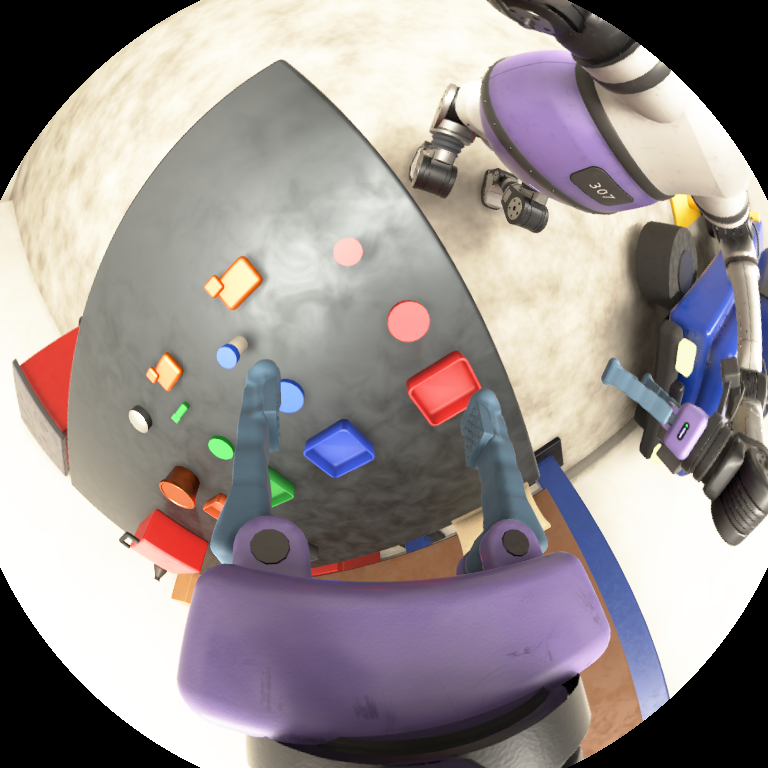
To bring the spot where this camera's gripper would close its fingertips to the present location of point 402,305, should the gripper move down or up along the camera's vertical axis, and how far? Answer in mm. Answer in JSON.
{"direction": "up", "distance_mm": 100}

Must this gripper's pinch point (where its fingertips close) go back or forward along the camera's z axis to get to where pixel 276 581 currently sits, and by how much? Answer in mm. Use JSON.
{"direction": "back", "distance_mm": 104}

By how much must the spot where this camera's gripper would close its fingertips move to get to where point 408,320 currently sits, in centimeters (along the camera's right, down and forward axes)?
(3.4, -8.4, 17.1)

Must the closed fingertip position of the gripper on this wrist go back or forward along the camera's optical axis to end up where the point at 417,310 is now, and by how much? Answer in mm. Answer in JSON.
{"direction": "forward", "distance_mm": 165}

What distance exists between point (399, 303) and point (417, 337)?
5.0 cm

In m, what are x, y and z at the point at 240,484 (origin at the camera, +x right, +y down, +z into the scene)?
(-0.040, 0.028, 0.061)

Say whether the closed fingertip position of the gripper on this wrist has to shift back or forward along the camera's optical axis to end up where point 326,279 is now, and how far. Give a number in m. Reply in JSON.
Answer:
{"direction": "forward", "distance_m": 0.146}

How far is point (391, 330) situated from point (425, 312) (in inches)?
1.87

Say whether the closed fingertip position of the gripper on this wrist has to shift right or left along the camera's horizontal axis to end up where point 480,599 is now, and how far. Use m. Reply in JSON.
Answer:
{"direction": "right", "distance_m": 0.021}

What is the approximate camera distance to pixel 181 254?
23.3cm

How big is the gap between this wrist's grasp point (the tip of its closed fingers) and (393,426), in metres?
0.274

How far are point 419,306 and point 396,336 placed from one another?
0.155ft

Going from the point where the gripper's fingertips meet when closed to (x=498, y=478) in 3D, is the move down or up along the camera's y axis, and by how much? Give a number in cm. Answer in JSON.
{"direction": "down", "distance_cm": 2.9}

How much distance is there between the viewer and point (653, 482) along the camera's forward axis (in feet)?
4.232

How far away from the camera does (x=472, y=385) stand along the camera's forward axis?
37.1cm

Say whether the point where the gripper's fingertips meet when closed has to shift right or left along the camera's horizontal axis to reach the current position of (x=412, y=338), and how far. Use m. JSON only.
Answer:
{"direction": "right", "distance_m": 0.039}

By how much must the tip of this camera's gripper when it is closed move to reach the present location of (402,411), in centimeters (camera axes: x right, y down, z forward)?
(3.2, 3.5, 25.3)

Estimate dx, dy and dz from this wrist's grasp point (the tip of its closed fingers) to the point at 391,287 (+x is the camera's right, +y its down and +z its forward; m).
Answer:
(0.013, -0.123, 0.158)

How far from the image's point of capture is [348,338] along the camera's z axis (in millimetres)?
322

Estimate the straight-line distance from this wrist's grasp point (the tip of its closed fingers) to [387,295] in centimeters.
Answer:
19.8
